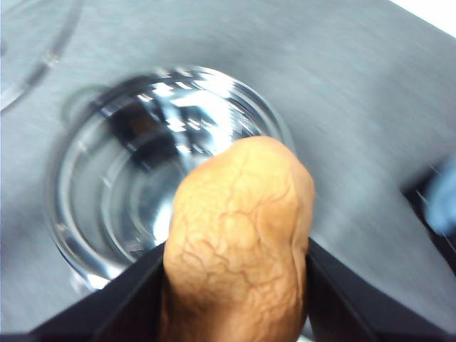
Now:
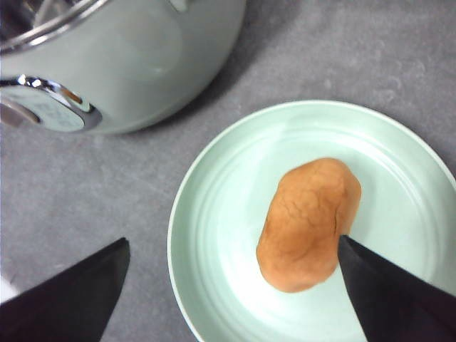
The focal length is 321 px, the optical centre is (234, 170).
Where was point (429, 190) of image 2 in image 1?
out of view
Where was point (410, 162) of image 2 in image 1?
out of view
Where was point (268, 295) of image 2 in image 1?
out of view
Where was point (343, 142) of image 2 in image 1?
out of view
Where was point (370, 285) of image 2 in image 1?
on the gripper
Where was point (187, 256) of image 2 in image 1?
out of view
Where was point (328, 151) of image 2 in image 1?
out of view
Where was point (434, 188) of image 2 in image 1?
out of view
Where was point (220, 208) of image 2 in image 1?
out of view
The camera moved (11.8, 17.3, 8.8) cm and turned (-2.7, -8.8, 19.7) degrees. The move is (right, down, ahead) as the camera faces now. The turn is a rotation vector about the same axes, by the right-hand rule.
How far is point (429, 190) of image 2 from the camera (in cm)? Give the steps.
Match in image 1: out of view, so can't triangulate
Estimated depth ≈ 21.7 cm
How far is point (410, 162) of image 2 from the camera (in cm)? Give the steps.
Match in image 1: out of view, so can't triangulate
Estimated depth ≈ 22.3 cm
